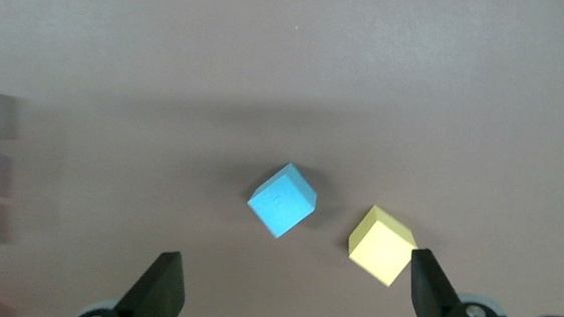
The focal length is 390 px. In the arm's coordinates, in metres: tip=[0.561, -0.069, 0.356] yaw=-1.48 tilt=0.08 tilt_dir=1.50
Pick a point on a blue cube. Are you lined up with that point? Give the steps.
Blue cube: at (281, 199)
Going straight down, the gripper lands at: (333, 130)
Error right in the image: about -0.062 m
Error up in the image: about -0.077 m
Image right, in the arm's axes = (cos(yaw), sin(yaw)) = (cos(-1.48), sin(-1.48)) = (0.091, -0.996)
Image up, in the arm's axes = (-sin(yaw), cos(yaw)) = (0.996, 0.091)
Move = error right * image right + error up * image up = -0.062 * (0.091, -0.996) + (-0.077) * (0.996, 0.091) = (-0.082, 0.055) m
New position = tip + move = (0.561, -0.069) + (-0.082, 0.055) = (0.479, -0.014) m
Length of the move = sqrt((-0.082)^2 + 0.055^2) = 0.099 m
Lined up (within 0.02 m)? 0.099 >= 0.02, so no
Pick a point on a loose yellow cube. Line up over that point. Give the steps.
Loose yellow cube: at (380, 244)
Going straight down, the gripper lands at: (333, 130)
Error right in the image: about 0.059 m
Error up in the image: about -0.134 m
Image right, in the arm's axes = (cos(yaw), sin(yaw)) = (cos(-1.48), sin(-1.48)) = (0.091, -0.996)
Image up, in the arm's axes = (-sin(yaw), cos(yaw)) = (0.996, 0.091)
Move = error right * image right + error up * image up = 0.059 * (0.091, -0.996) + (-0.134) * (0.996, 0.091) = (-0.128, -0.071) m
New position = tip + move = (0.561, -0.069) + (-0.128, -0.071) = (0.433, -0.140) m
Length of the move = sqrt((-0.128)^2 + (-0.071)^2) = 0.146 m
Lined up before the move (within 0.02 m)? 0.146 >= 0.02, so no
